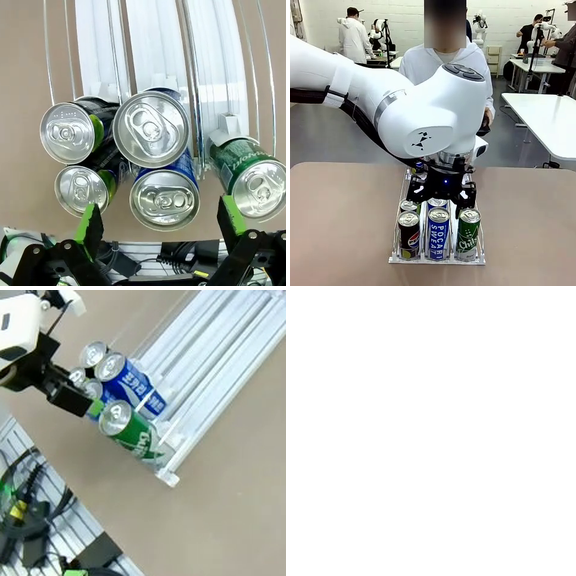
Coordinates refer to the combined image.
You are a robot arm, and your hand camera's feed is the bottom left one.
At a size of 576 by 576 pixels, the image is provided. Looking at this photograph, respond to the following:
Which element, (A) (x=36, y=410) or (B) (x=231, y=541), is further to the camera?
(A) (x=36, y=410)

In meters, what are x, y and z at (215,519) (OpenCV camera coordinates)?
(0.101, 0.122, 0.614)

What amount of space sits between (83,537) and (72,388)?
456 millimetres

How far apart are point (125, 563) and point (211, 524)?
28.3 centimetres

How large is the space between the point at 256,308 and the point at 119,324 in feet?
0.99

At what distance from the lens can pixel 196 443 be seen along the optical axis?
2.241 feet

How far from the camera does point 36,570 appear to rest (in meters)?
0.94

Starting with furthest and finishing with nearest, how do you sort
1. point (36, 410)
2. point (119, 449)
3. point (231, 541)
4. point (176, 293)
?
point (36, 410) → point (176, 293) → point (119, 449) → point (231, 541)

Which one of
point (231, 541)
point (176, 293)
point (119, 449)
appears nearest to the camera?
point (231, 541)

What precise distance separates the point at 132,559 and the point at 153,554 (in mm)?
36

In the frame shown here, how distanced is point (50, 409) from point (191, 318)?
1.112ft

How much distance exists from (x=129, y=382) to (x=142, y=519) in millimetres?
209

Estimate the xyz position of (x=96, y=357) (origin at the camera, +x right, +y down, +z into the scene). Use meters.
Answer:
(-0.077, -0.119, 0.701)

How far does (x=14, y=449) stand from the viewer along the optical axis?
3.748 ft

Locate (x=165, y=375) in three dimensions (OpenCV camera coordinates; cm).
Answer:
(3.8, -10.1, 77.1)

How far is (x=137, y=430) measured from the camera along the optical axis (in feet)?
1.98

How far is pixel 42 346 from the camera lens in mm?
523

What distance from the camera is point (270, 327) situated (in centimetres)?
69.7

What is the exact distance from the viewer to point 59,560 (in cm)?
87.4

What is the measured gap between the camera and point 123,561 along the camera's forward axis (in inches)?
32.86

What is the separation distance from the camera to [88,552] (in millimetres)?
880

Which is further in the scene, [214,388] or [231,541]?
[214,388]
